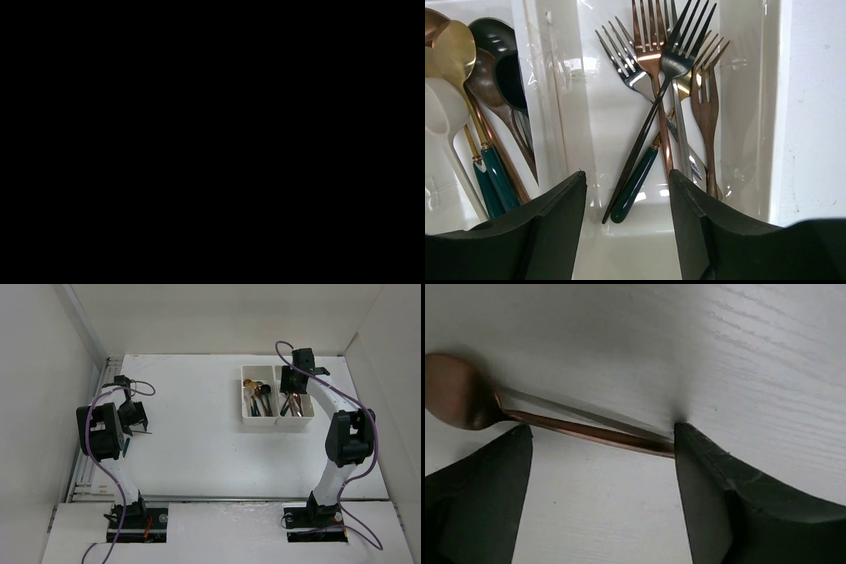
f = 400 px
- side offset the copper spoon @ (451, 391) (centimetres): 4.5 to the left
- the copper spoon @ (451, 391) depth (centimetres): 12.4
